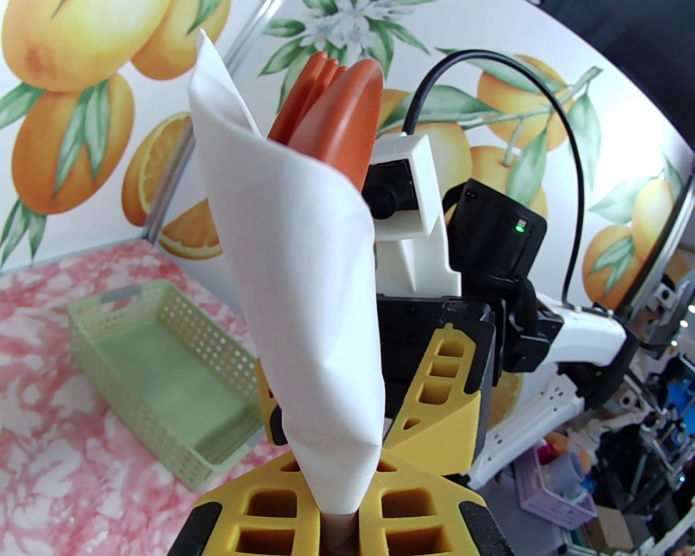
> Give me the range from the camera to the spot at pixel (529, 539).
a) 16.4 centimetres b) 53.8 centimetres c) 29.7 centimetres d) 97.4 centimetres
b
> Which is nearer to the camera, would you say: the spot at pixel (390, 487) or the spot at pixel (619, 172)?
a) the spot at pixel (390, 487) b) the spot at pixel (619, 172)
a
> Which sits further from the lens, the spot at pixel (248, 366) or the spot at pixel (153, 158)?
a) the spot at pixel (153, 158) b) the spot at pixel (248, 366)
a
> i need the depth for the spot at pixel (147, 308)
a) 25.9 centimetres b) 12.5 centimetres c) 53.9 centimetres d) 6.0 centimetres
c
> What is the depth value of the spot at pixel (599, 201)?
a) 122.7 centimetres b) 57.8 centimetres
b
> Please estimate how far the spot at pixel (248, 366) lies from the spot at pixel (147, 308).
a) 19.6 centimetres b) 37.2 centimetres
a
